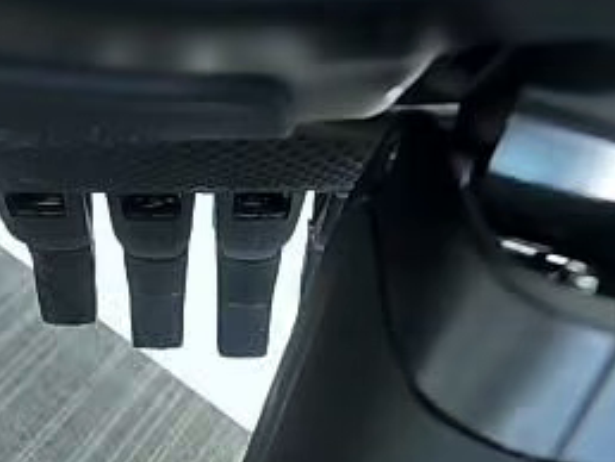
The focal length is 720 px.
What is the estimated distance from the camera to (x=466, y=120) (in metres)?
0.068

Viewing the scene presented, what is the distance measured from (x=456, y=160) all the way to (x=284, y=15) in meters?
0.021

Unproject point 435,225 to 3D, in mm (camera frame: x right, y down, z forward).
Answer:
(9, 0, 57)

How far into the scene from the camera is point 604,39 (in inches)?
2.54

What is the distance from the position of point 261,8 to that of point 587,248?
0.120 ft

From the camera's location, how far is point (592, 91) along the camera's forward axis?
0.214 feet

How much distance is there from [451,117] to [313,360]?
2.6 cm

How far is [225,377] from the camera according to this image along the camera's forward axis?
2.327ft

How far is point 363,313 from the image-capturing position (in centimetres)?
5.8

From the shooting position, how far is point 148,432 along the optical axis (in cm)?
63.4

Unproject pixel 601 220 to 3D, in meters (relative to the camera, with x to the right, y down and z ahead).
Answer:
(0.025, -0.001, 0.068)

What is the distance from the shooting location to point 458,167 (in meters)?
0.065

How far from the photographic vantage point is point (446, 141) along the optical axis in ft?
0.221

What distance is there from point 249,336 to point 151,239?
52 millimetres

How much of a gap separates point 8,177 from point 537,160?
0.217 feet

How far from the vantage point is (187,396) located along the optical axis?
677 mm

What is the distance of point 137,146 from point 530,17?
0.051 m

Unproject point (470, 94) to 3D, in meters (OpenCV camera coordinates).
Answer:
(0.014, -0.012, 0.070)
